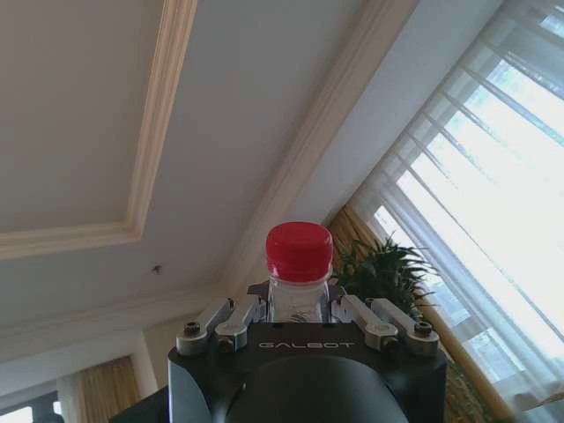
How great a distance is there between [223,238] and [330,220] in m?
0.96

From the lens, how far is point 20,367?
100.90 inches

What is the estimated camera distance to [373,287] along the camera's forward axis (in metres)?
2.05

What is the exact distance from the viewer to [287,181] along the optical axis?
2510 millimetres

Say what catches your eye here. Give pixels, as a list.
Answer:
- cap [300,252]

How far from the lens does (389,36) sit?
175.6 cm

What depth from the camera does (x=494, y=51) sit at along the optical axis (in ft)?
7.05

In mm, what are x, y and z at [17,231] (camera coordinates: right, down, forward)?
(-1506, 102, 1966)

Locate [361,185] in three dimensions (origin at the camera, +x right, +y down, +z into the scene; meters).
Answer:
(0.739, -0.250, 3.064)

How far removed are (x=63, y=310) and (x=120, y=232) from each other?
0.86 m

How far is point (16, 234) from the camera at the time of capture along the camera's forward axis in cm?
197.0

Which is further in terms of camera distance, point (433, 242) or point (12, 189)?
point (433, 242)

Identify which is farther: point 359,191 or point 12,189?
point 359,191

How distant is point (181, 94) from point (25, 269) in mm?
1456

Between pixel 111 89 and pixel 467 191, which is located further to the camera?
pixel 467 191

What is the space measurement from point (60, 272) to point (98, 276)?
271mm

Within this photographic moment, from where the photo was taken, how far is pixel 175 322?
10.399 ft

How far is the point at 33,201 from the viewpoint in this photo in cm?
186.2
